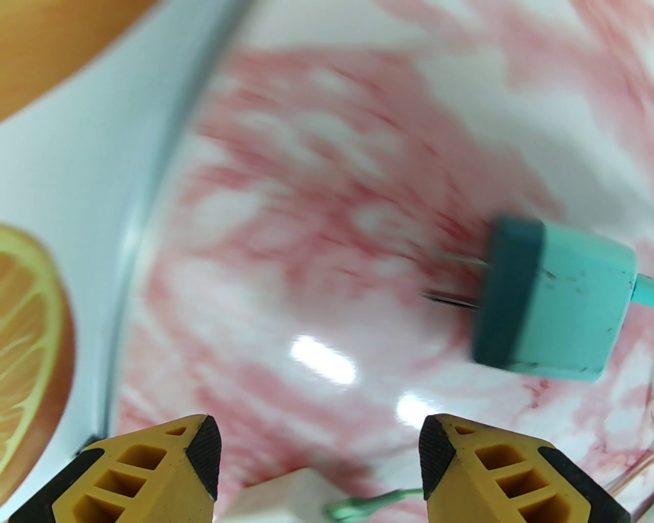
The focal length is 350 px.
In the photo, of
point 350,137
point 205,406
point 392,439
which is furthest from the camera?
point 205,406

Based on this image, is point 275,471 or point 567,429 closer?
point 567,429

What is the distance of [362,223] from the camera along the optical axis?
105 millimetres

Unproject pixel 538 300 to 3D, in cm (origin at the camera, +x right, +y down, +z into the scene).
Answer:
(5.5, 0.9, 7.1)

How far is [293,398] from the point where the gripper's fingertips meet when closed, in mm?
40

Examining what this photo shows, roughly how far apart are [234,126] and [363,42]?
5.1 cm

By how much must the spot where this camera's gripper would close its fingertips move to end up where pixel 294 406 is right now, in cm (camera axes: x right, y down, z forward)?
(-0.4, 1.2, 3.9)

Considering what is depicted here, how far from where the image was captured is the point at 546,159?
3.30 inches

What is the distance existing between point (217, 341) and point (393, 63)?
11.9 cm

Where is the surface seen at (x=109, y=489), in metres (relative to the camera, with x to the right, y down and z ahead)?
(-0.045, 0.049, 0.051)

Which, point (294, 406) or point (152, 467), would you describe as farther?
point (294, 406)

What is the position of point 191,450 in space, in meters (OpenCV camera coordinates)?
(-0.030, 0.045, 0.070)

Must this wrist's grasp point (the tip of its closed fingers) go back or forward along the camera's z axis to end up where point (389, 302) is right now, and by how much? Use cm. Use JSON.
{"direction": "forward", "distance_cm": 1.8}

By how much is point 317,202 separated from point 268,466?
0.420ft

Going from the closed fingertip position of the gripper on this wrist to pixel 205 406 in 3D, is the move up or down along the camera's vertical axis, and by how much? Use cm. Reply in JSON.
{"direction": "down", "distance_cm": 2.2}

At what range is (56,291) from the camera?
0.161 meters

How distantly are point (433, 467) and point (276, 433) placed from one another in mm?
81

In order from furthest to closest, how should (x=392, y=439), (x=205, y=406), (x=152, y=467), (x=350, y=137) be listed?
(x=205, y=406)
(x=392, y=439)
(x=350, y=137)
(x=152, y=467)

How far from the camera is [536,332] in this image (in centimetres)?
7.3

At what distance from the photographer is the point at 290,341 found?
123 millimetres

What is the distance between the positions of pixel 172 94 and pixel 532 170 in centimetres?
17.8

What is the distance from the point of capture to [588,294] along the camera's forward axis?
0.223 feet

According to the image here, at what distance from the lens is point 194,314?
131mm

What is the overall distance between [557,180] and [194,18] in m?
0.180

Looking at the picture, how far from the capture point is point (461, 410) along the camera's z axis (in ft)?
0.371

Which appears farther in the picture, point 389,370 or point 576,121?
point 389,370

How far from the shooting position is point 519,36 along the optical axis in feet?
0.244
